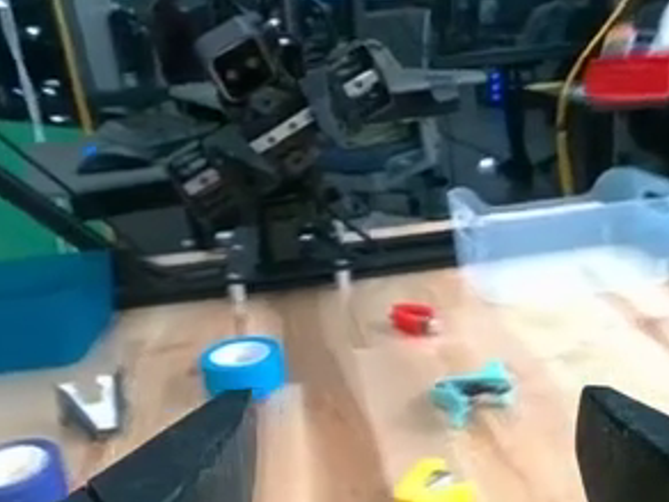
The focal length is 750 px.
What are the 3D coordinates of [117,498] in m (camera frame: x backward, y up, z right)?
(-0.071, -0.024, -0.021)

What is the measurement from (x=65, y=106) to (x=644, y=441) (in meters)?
3.783

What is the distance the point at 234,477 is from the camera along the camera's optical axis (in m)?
0.090

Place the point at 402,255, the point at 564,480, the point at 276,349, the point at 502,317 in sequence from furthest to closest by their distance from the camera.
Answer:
the point at 402,255, the point at 502,317, the point at 276,349, the point at 564,480

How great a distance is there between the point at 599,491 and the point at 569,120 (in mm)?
2793

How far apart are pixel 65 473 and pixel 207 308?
0.981 ft

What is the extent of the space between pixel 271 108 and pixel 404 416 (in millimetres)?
260

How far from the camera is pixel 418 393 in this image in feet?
1.706

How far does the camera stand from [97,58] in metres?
3.524

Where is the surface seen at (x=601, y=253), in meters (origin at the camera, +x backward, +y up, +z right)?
(-0.653, -0.002, 0.238)

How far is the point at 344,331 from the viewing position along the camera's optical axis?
25.22 inches

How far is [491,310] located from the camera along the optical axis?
2.131 ft

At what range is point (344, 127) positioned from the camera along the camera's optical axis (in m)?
0.561

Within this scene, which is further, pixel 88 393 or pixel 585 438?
pixel 88 393

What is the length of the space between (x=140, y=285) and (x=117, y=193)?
43.2cm

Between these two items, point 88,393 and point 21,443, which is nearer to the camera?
point 21,443

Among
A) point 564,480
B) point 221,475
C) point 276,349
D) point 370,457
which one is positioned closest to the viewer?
point 221,475

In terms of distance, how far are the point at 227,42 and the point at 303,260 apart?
0.266 metres

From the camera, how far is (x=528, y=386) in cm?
50.9

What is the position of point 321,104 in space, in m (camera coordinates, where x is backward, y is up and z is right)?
(-0.563, 0.109, -0.009)

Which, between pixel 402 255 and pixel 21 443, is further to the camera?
pixel 402 255

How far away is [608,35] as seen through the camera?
2.588 metres

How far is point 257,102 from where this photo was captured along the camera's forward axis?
1.927 feet
